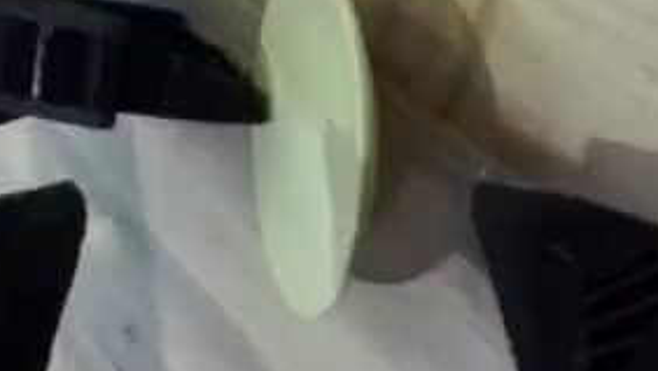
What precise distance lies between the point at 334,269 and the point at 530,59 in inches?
3.23

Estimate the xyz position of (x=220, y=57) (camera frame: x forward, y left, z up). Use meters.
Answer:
(0.327, 0.042, 0.050)

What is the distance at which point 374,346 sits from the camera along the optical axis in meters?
0.311

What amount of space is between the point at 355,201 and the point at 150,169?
0.182 meters

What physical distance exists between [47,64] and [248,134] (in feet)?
0.295

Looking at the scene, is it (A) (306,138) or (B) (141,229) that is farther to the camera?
(B) (141,229)

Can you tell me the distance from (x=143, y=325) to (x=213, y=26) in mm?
160

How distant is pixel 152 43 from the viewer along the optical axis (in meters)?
0.286

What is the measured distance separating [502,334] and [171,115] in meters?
0.131

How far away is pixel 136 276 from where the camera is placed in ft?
1.354

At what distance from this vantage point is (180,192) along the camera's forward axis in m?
0.375

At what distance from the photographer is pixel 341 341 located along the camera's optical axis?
0.322 metres

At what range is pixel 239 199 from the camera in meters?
0.349

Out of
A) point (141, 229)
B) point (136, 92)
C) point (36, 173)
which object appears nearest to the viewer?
point (136, 92)

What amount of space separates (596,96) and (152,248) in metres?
0.231

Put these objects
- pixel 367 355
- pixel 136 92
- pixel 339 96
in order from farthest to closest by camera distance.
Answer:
pixel 367 355 > pixel 136 92 > pixel 339 96

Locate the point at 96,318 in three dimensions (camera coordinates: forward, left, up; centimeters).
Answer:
(44.9, 12.3, -7.0)

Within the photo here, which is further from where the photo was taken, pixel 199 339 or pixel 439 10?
pixel 199 339

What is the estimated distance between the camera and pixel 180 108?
0.965 ft

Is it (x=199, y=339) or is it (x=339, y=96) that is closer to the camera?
(x=339, y=96)

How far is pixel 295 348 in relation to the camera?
341 mm

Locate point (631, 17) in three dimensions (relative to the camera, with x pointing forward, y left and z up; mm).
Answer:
(225, -78, 44)

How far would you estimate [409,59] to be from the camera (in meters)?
0.276
